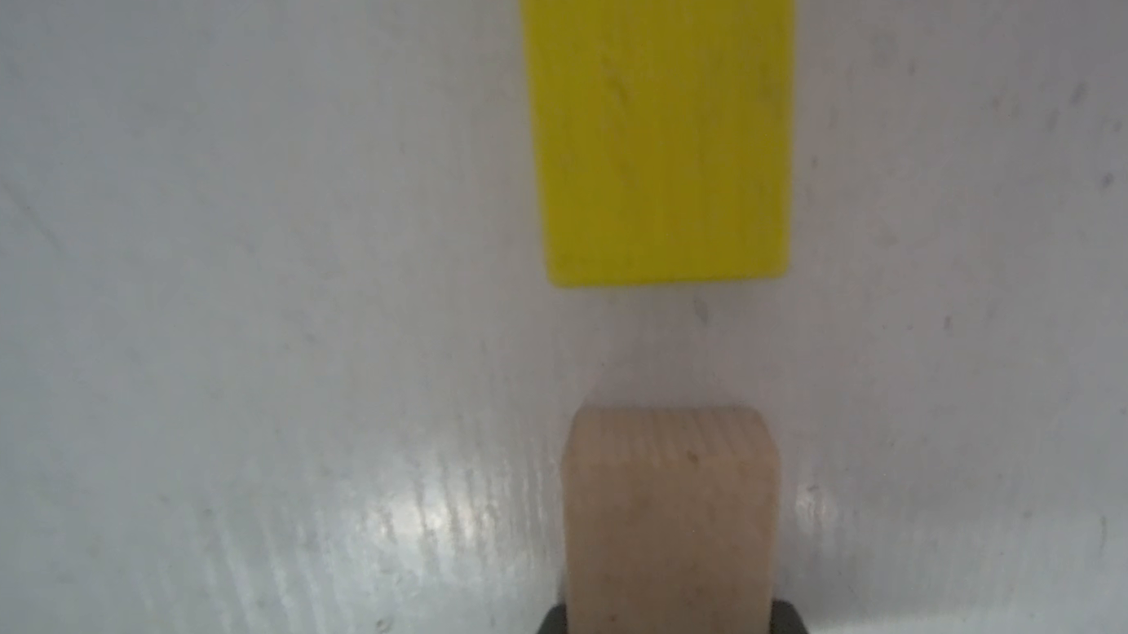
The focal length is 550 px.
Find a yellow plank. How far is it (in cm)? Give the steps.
Pixel: (665, 52)
Edges: (524, 51), (793, 51)
Apparent size = 793 − 524 = 269 px
Real size ≈ 3.0 cm
Distance from the camera = focal length × real size ÷ apparent size = 550 × 3.0 ÷ 269 = 6.1 cm
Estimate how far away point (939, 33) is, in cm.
7.0
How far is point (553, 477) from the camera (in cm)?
8.5
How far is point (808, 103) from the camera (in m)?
0.072
